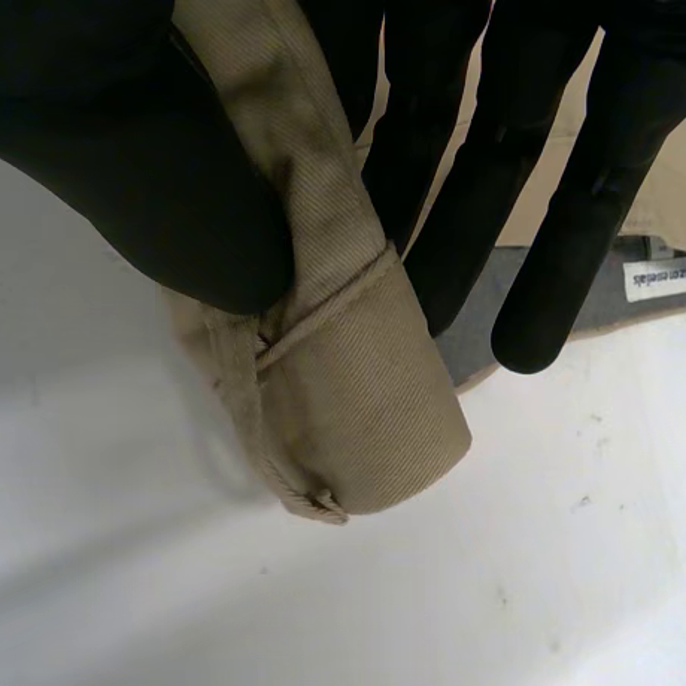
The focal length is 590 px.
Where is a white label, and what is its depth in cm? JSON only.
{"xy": [662, 278], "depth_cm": 27.5}
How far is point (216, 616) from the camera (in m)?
0.158
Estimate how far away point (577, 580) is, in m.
0.231
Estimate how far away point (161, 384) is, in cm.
15.7
